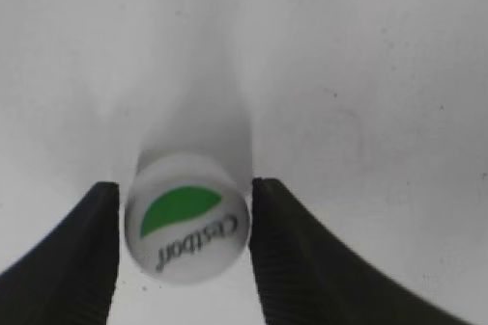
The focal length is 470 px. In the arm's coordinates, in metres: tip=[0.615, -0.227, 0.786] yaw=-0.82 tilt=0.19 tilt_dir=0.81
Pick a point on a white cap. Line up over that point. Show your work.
White cap: pixel (187, 231)
Spot straight below the gripper: (188, 215)
Offset right in the image: about 0.000 m
Offset up in the image: about 0.001 m
Image right, in the arm's axes = (cos(yaw), sin(yaw)) = (cos(-0.82), sin(-0.82)) = (0.682, -0.731)
Image up, in the arm's axes = (-sin(yaw), cos(yaw)) = (0.731, 0.682)
Move = offset right * image right + offset up * image up = 0.000 * (0.682, -0.731) + 0.001 * (0.731, 0.682) = (0.001, 0.001) m
Target = tip + move = (0.615, -0.227) + (0.001, 0.001) = (0.616, -0.226) m
Distance to move = sqrt(0.001^2 + 0.001^2) = 0.001 m
Already lined up (within 0.02 m)? 0.001 < 0.02, so yes
